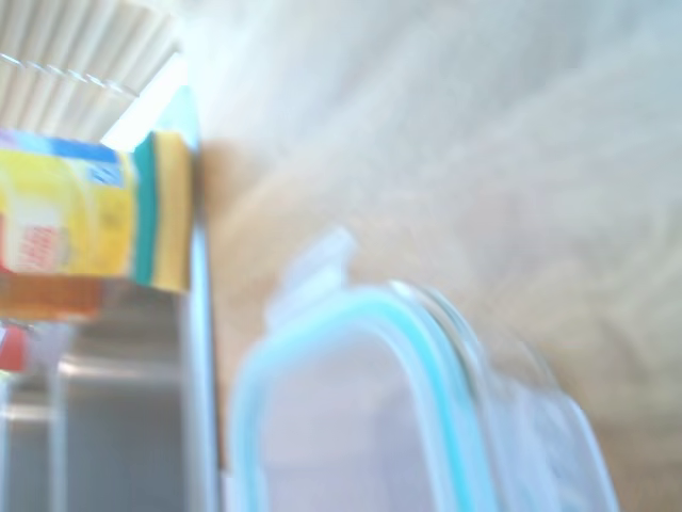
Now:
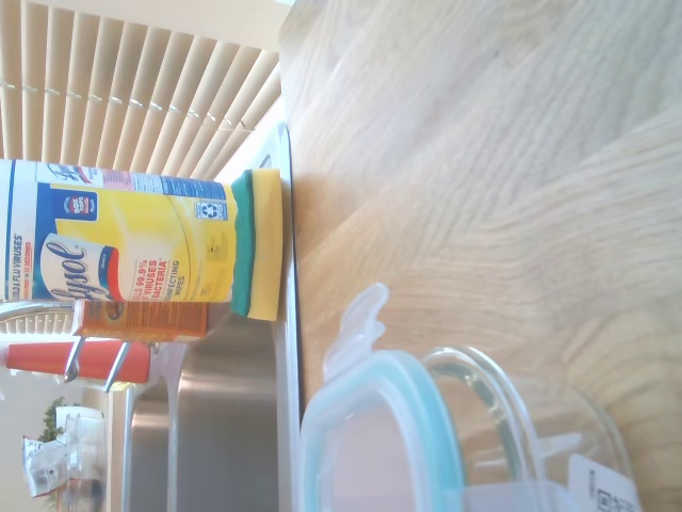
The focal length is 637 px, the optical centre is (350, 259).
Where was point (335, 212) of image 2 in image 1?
[247, 176]
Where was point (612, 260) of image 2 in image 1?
[535, 210]
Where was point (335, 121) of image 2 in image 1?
[246, 82]
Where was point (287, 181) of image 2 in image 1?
[192, 146]
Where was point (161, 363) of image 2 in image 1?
[42, 348]
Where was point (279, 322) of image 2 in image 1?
[184, 295]
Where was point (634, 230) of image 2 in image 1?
[557, 181]
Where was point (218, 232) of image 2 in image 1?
[113, 199]
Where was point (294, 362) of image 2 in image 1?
[201, 331]
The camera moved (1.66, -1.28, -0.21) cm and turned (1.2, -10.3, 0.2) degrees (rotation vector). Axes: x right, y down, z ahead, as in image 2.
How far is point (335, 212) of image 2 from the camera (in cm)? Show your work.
In image 1: (247, 176)
Lens distortion: small
Corrected for the turn = (247, 176) rotated by (-1.2, 10.3, -0.2) degrees = (362, 191)
Disparity in x = 362 - 335 = 27 px
Pixels from centre = 362 - 350 = 12 px
Depth = (focal length * move right - pixels from centre * move ahead) / disparity = (637 * 1.66 - 12 * (-0.21)) / 27 = (1057.42 - (-2.52)) / 27 = 1059.94 / 27 = 39.3 cm
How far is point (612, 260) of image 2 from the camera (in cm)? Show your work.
In image 1: (535, 210)
Lens distortion: small
Corrected for the turn = (535, 210) rotated by (-1.2, 10.3, -0.2) degrees = (667, 219)
Disparity in x = 667 - 612 = 55 px
Pixels from centre = 667 - 350 = 317 px
Depth = (focal length * move right - pixels from centre * move ahead) / disparity = (637 * 1.66 - 317 * (-0.21)) / 55 = (1057.42 - (-66.57)) / 55 = 1123.99 / 55 = 20.4 cm
